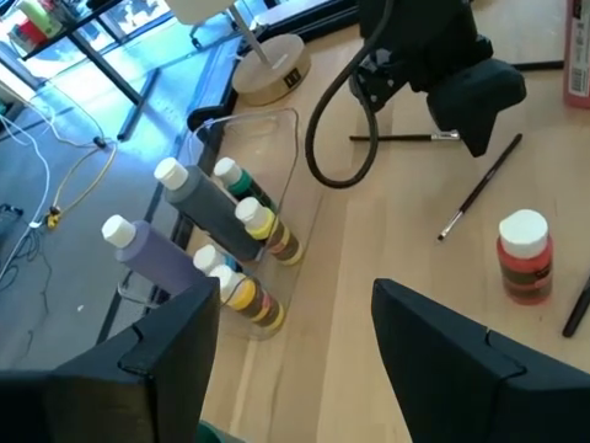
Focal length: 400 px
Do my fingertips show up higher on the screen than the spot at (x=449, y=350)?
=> Yes.
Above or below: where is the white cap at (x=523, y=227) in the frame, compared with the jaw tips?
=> The white cap at (x=523, y=227) appears above the jaw tips in the frame.
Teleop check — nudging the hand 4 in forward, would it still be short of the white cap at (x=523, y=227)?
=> Yes
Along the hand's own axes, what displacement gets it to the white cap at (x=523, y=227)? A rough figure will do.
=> The fingertips will meet the white cap at (x=523, y=227) after a gripper-frame move of 16 cm to the right, 3 cm down and 15 cm forward.
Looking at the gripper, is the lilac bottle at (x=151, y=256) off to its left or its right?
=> Should be left.
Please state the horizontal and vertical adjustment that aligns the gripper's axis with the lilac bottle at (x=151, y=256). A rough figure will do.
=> The gripper should go 12 cm to the left and 11 cm down.
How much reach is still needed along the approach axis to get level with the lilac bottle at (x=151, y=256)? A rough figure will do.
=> Still 28 cm.
